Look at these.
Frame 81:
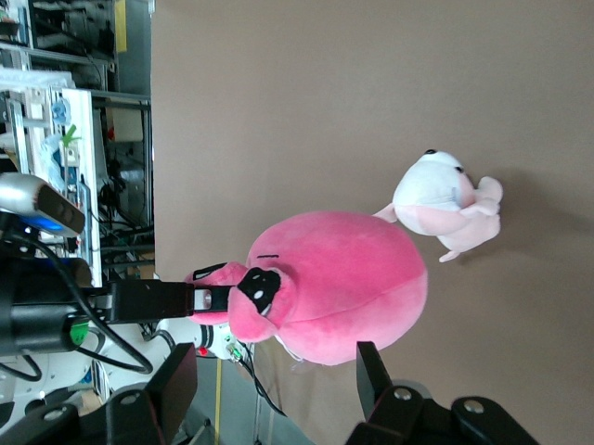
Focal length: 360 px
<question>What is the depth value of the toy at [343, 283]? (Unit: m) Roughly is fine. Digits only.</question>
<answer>0.25</answer>
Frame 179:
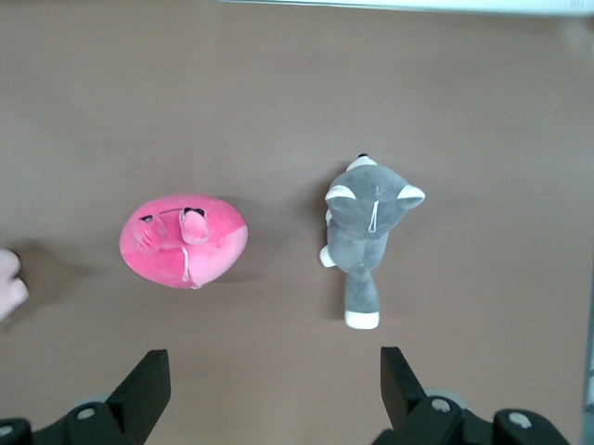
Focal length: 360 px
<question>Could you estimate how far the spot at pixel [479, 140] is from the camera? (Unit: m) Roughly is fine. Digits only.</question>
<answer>0.66</answer>
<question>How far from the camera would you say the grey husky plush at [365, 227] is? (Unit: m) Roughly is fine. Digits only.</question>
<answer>0.52</answer>
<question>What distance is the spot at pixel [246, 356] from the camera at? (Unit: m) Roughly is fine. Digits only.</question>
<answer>0.66</answer>
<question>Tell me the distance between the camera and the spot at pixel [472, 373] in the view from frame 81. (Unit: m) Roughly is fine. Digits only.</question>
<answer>0.61</answer>
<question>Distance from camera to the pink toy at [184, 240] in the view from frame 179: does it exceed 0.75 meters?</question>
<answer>Nope.</answer>
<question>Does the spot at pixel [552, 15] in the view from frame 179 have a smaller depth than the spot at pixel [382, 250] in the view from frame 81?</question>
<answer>Nope.</answer>
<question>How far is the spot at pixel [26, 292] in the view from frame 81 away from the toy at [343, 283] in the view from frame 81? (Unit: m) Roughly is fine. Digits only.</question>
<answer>0.23</answer>
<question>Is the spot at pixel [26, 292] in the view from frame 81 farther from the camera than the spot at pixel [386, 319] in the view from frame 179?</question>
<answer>Nope.</answer>
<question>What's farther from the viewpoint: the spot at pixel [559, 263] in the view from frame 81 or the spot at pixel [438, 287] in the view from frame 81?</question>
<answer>spot at pixel [438, 287] in the view from frame 81</answer>
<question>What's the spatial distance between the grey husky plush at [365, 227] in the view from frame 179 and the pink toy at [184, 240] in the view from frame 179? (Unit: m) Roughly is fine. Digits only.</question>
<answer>0.25</answer>
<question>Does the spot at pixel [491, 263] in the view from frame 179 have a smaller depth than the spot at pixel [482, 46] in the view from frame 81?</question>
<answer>Nope.</answer>
